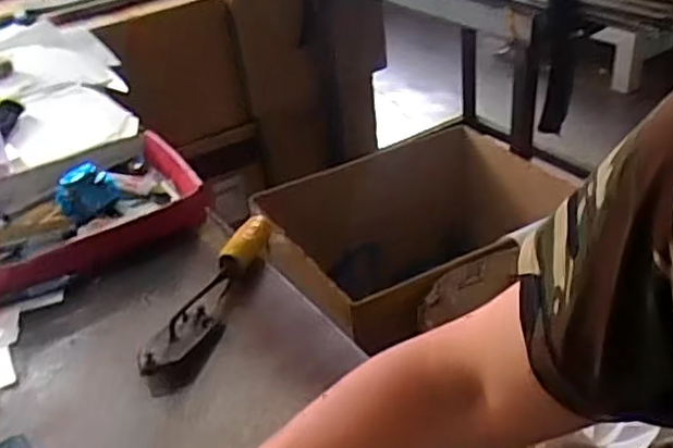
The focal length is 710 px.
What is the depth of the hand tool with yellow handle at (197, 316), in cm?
81.7
